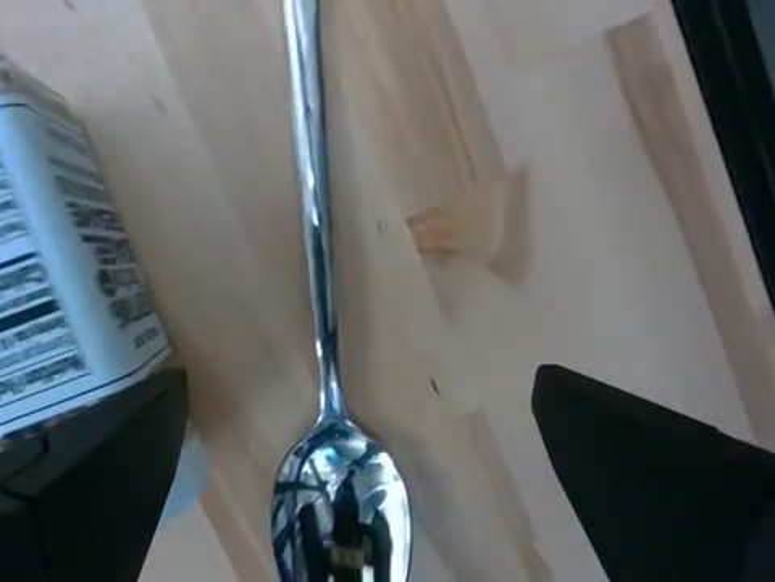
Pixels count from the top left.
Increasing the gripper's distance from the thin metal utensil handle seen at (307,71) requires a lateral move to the right.
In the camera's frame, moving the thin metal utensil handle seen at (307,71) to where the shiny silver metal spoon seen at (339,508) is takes 0.4 inches to the right, 4.9 inches down and 0.2 inches forward.
